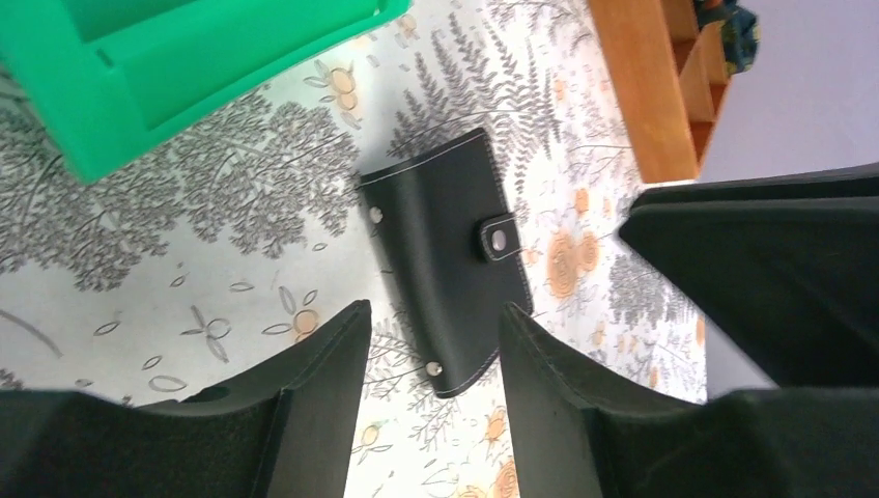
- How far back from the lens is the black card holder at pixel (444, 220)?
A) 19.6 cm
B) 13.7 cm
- A
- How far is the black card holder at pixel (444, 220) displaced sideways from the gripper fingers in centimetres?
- 0.3 cm right
